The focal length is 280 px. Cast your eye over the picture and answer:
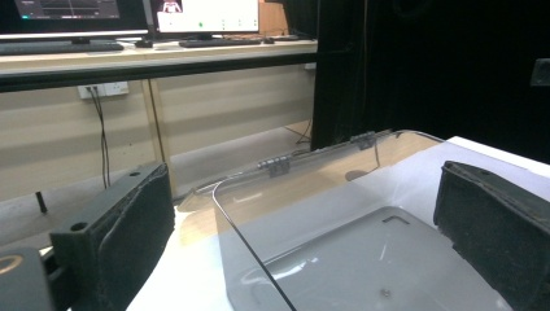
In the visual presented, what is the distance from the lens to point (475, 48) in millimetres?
1066

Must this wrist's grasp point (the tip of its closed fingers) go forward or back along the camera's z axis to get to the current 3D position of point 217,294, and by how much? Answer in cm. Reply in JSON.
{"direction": "forward", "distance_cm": 11.6}

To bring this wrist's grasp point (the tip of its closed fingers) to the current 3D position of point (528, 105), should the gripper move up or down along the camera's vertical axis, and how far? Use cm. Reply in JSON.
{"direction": "up", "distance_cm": 18.3}

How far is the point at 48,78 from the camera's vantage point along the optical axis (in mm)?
736

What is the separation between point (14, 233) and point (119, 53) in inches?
36.98

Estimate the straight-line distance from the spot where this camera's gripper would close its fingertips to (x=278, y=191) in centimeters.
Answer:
13.0

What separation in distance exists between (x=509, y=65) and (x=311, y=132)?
829 mm

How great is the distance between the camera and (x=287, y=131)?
2.341 metres

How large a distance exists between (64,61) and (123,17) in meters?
0.508

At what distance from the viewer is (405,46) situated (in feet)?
4.264

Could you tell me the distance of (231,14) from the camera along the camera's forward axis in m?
1.594

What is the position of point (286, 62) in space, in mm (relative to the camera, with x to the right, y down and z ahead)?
(43, -380, 1148)

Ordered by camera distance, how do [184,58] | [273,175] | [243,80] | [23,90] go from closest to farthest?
1. [273,175]
2. [23,90]
3. [184,58]
4. [243,80]

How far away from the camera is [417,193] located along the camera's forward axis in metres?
0.314

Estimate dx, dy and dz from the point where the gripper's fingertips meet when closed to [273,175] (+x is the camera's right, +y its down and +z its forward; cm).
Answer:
(-1.2, 0.9, 11.8)

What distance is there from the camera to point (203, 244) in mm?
281

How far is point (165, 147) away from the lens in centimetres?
138.4

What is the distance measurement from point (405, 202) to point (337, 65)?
1115mm

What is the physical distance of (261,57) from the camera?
42.40 inches

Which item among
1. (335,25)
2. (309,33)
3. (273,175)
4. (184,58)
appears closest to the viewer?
(273,175)

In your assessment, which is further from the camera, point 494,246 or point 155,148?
point 155,148

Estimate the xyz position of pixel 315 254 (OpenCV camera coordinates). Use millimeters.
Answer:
(39, 95, 270)

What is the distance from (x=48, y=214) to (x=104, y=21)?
97.4cm

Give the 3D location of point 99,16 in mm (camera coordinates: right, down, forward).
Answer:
(-819, -650, 1296)

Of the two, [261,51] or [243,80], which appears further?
[243,80]

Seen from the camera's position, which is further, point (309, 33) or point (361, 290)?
point (309, 33)

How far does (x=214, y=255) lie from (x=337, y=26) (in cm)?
123.1
